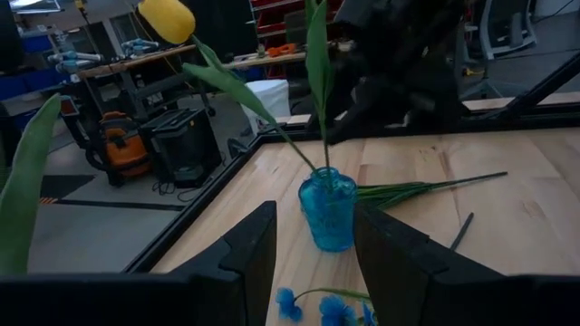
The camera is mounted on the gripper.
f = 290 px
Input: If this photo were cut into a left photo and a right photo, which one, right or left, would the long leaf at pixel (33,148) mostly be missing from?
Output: Right
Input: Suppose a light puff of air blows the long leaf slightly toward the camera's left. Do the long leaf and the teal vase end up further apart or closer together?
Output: Further apart
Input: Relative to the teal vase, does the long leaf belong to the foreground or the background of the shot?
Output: The foreground
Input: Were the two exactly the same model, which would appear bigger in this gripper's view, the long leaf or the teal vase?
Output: The long leaf
